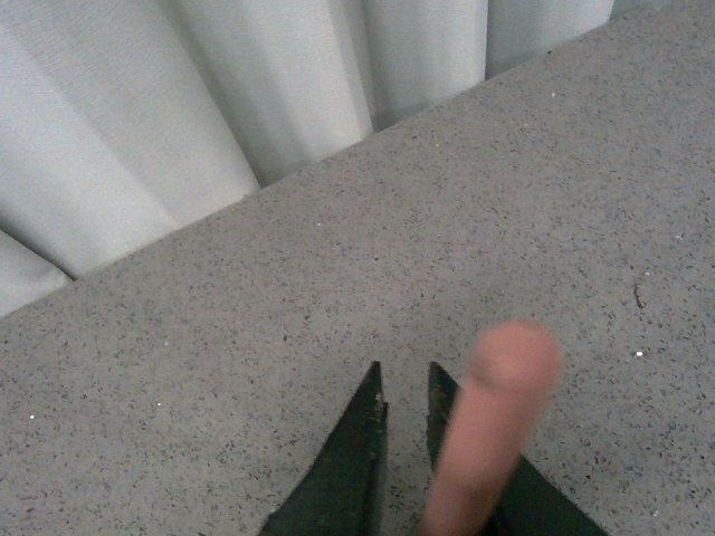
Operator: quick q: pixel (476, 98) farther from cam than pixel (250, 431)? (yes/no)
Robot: yes
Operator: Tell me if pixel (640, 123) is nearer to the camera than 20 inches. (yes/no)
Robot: yes
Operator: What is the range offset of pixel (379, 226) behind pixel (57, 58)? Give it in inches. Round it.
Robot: The gap is 3 inches.
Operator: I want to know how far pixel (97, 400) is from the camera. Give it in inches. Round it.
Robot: About 11 inches.
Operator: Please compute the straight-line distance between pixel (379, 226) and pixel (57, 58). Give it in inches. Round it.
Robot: Looks like 8 inches.
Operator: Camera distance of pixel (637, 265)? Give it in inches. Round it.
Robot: I'd say 11 inches.
